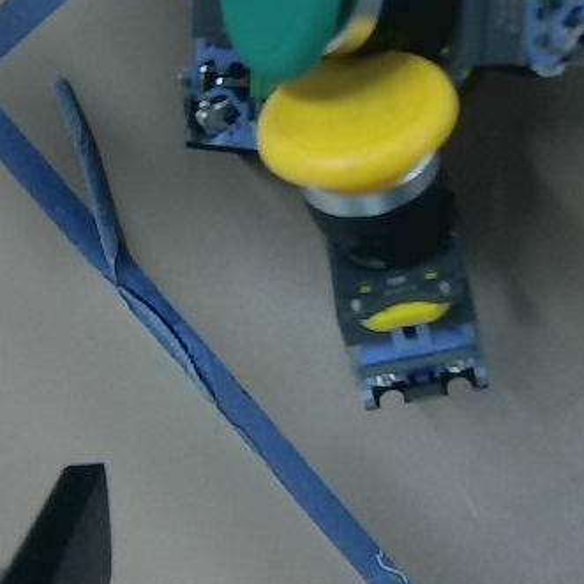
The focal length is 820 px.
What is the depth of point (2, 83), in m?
0.213
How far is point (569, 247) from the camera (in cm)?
20.9
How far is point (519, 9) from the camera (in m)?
0.160
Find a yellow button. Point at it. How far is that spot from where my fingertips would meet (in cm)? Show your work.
Where the fingertips would meet: pixel (350, 478), depth ≈ 16.0 cm
Yellow button: pixel (350, 127), depth ≈ 14.8 cm
Forward = object depth - fingertip depth = 14.8 - 16.0 = -1.2 cm
Right of the fingertips ≈ -0.1 cm
Down from the fingertips ≈ -6.8 cm
Total distance = √(forward² + right² + down²) = √((-1.2)² + (-0.1)² + (-6.8)²) = 6.9 cm
